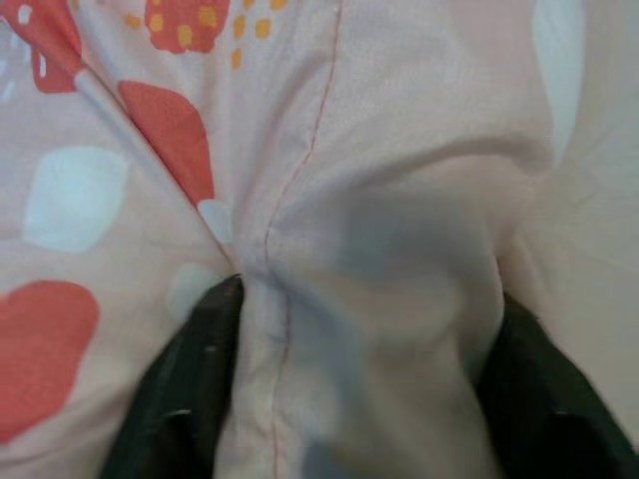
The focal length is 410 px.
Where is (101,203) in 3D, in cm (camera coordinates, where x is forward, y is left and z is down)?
(9.9, 5.3, -0.8)

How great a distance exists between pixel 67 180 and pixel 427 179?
3.36 inches

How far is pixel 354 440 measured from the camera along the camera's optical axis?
0.070 meters

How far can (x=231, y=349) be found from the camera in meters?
0.079

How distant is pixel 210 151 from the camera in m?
0.102

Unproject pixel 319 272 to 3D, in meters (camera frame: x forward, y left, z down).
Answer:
(0.076, 0.000, 0.007)

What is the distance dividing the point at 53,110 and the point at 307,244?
78 millimetres

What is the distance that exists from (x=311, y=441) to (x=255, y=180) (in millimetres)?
54

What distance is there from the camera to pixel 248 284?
0.090 meters

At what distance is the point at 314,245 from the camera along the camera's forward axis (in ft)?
0.250

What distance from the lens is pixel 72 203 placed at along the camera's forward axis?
9.8cm

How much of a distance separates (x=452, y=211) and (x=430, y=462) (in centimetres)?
4.5

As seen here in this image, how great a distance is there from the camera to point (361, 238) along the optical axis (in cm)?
7.4

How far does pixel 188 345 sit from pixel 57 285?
0.151 ft

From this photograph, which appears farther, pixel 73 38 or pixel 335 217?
pixel 73 38

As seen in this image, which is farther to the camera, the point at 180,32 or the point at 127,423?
the point at 180,32

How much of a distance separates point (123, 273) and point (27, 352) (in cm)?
2.4

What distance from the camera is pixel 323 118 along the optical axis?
75 mm

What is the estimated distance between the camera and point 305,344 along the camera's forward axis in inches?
3.08

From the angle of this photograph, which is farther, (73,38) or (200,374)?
(73,38)

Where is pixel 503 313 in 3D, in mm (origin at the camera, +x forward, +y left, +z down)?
(80, -37, 15)
